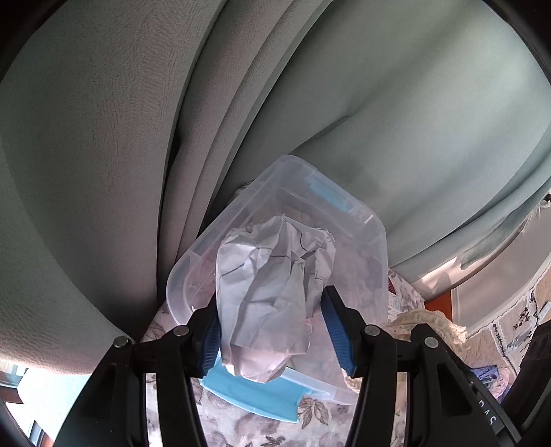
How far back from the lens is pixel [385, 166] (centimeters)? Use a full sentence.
The distance from the camera to pixel [385, 166] is 37.2 centimeters.
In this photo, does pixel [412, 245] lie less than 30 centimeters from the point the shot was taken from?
no
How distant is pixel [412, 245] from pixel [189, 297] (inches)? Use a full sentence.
The distance from pixel [189, 297] to pixel [412, 245] is 20.1 inches.
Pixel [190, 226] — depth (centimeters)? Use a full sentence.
Seen from the camera, pixel [190, 226] lies at a depth of 28.3 centimeters.
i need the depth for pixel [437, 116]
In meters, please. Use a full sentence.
Pixel [437, 116] sits 0.254 meters from the camera.
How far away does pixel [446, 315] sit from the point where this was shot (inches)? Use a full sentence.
From the viewpoint of this photo, pixel [446, 315] is 17.5 inches away.
